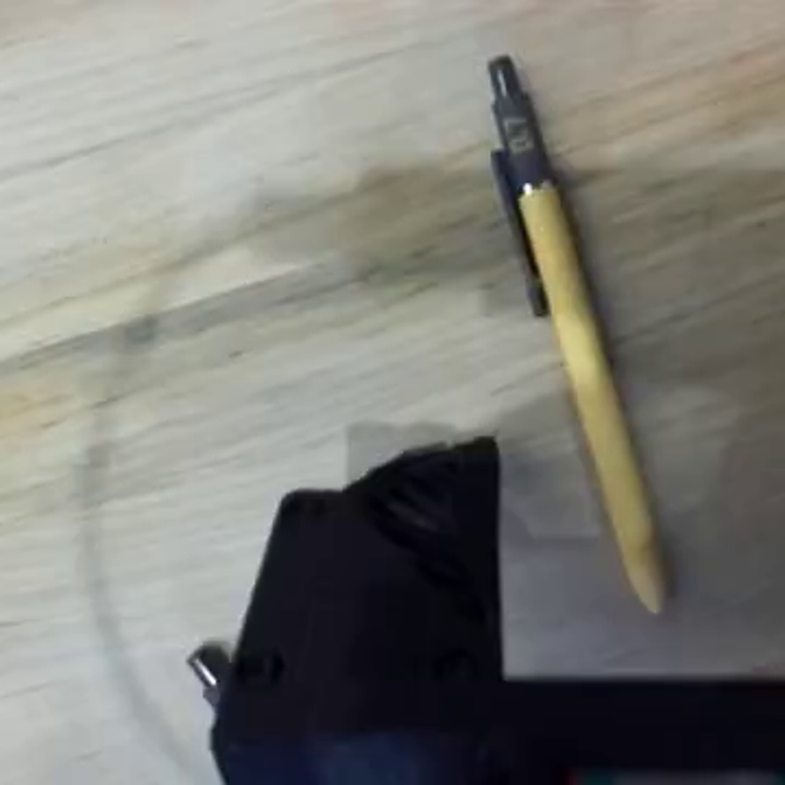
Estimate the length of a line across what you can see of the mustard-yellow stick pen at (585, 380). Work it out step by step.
Real span ≈ 14.8 cm
Opposite edges: (493, 60), (653, 611)
Span in the image = √((653 − 493)² + (611 − 60)²) = 574 px
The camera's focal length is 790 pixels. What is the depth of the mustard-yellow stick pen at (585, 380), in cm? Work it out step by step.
Depth = focal length × real span ÷ span in the image = 790 × 14.8 ÷ 574 = 20.4 cm
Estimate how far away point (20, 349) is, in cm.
21.9
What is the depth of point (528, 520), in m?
0.215
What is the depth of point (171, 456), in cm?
21.9
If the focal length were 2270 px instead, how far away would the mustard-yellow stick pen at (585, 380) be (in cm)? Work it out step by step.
Depth = focal length × real span ÷ span in the image = 2270 × 14.8 ÷ 574 = 58.5 cm
